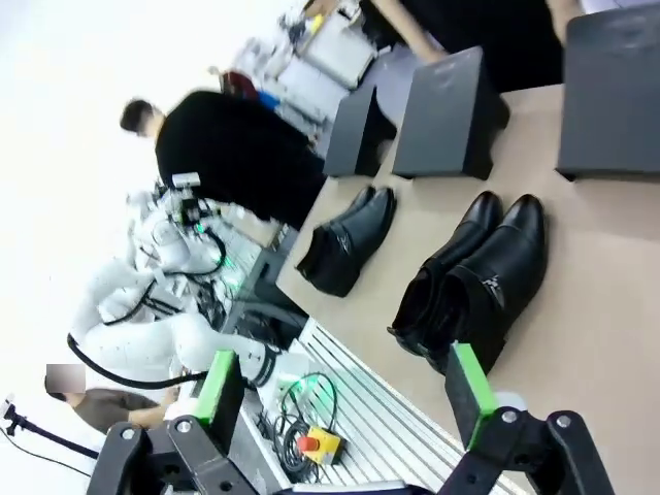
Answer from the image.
<question>At what distance from the camera does the spot at 494,372 appear, in millimeters? Roughly is fine. Leave out the unit.</question>
<answer>439</answer>
<question>The spot at 444,137 and the spot at 625,137: which of them is farther from the lens?</question>
<answer>spot at 444,137</answer>
<question>Between the spot at 389,430 and the spot at 102,61, which is further from where the shot was taken?</question>
<answer>spot at 102,61</answer>
<question>How far from the camera would you say the spot at 125,480 is, in millimeters? Roughly is fine. Leave out the unit.</question>
<answer>72</answer>
<question>The spot at 625,137 from the spot at 494,372, distance, in millimeters? Roughly is fine. Leave out the unit.</question>
<answer>336</answer>
<question>how about the spot at 330,191, is it farther than 2000 millimetres from the camera</question>
<answer>No.</answer>
<question>how far is it the spot at 330,191 to the spot at 125,480
Measure in millimeters. Roughly is fine. Leave out the unit.</question>
<answer>1131</answer>
